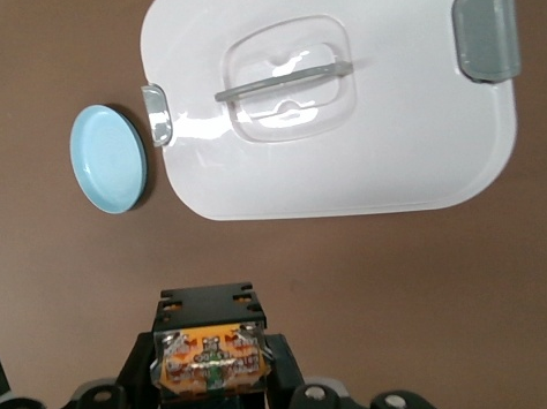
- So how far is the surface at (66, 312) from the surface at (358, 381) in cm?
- About 67.2 cm.
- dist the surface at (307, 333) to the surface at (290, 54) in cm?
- About 40.0 cm.
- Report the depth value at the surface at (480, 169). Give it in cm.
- About 32.6 cm.
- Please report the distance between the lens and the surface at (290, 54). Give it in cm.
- About 37.6 cm.
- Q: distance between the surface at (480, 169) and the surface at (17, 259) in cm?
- About 103.8 cm.
